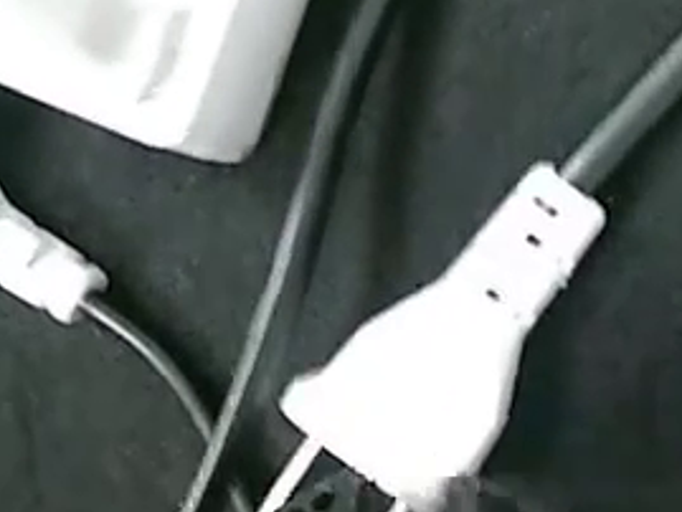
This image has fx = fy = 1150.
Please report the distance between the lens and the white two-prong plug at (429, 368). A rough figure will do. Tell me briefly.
Looking through the camera, the white two-prong plug at (429, 368) is about 12 cm away.
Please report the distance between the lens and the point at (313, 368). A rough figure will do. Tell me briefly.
Looking through the camera, the point at (313, 368) is about 14 cm away.
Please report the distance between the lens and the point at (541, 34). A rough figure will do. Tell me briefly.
Looking through the camera, the point at (541, 34) is about 13 cm away.
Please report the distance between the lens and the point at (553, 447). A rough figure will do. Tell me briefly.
Looking through the camera, the point at (553, 447) is about 13 cm away.
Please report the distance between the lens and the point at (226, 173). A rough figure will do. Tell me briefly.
Looking through the camera, the point at (226, 173) is about 14 cm away.
